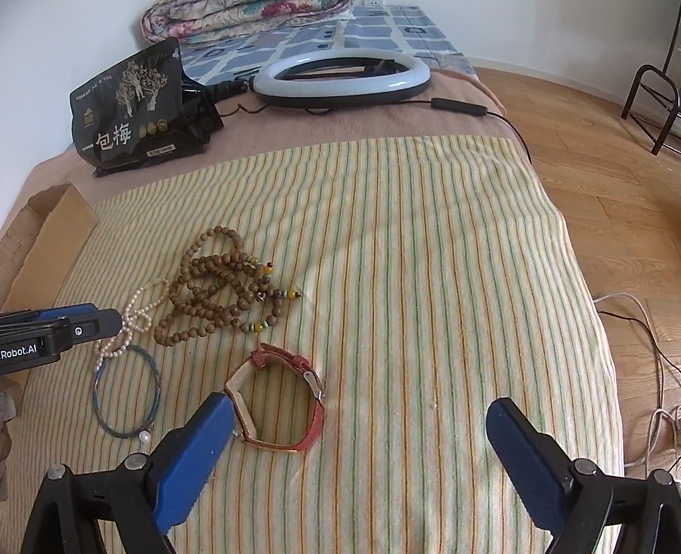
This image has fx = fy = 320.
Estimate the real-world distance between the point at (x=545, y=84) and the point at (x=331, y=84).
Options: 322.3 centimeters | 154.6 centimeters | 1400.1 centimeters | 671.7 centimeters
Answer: 154.6 centimeters
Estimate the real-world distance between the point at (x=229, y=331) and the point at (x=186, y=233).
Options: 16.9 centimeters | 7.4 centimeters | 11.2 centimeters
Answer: 11.2 centimeters
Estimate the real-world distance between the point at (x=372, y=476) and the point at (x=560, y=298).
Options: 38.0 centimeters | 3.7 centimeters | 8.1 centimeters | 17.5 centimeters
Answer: 17.5 centimeters
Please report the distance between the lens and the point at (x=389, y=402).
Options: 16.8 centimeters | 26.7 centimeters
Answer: 16.8 centimeters
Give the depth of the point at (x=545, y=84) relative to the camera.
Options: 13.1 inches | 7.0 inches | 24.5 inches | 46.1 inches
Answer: 46.1 inches
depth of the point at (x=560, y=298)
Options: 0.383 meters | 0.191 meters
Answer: 0.191 meters
